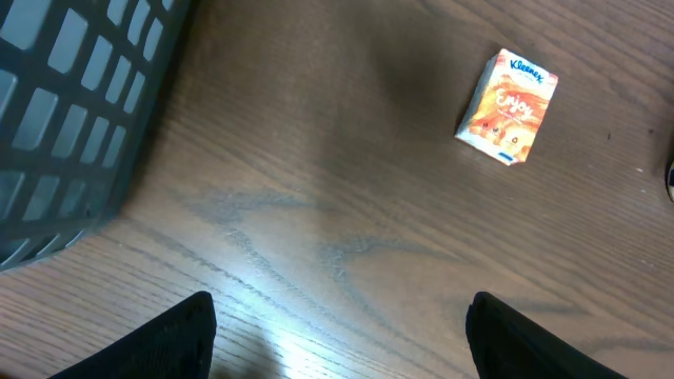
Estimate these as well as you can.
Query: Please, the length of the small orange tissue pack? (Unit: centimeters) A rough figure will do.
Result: 7 cm
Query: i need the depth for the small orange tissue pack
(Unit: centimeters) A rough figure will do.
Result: 25 cm
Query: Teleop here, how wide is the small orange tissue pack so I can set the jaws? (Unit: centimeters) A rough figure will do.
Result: 5 cm
